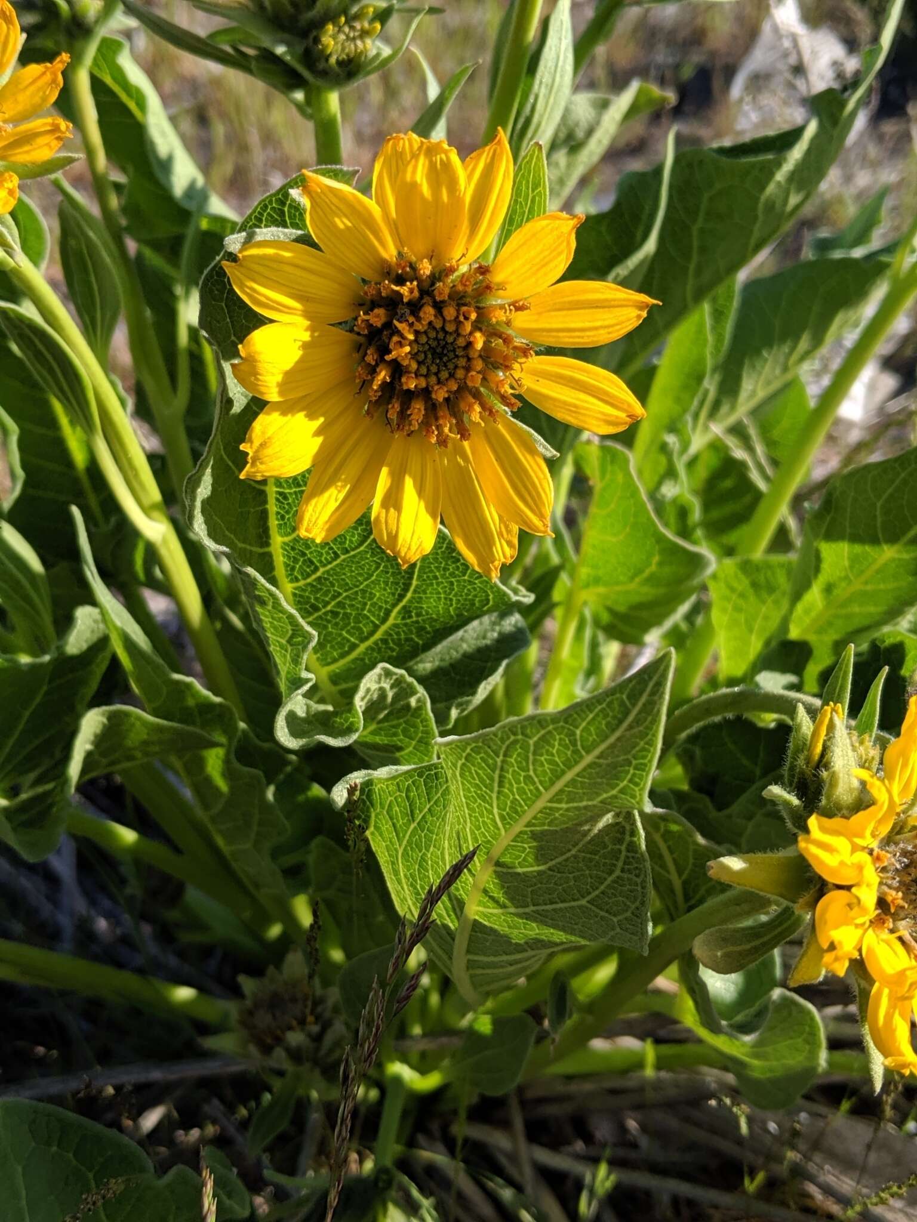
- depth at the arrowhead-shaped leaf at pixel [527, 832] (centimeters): 26
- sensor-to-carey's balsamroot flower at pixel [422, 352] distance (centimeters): 27
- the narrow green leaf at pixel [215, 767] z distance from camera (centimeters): 30
